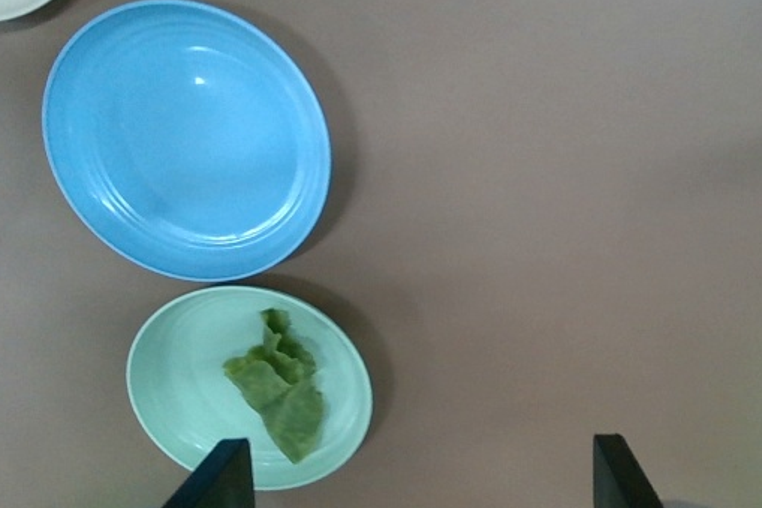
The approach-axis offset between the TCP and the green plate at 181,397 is 31.3 centimetres.
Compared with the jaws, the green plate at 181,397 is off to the left.
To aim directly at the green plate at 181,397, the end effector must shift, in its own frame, down.
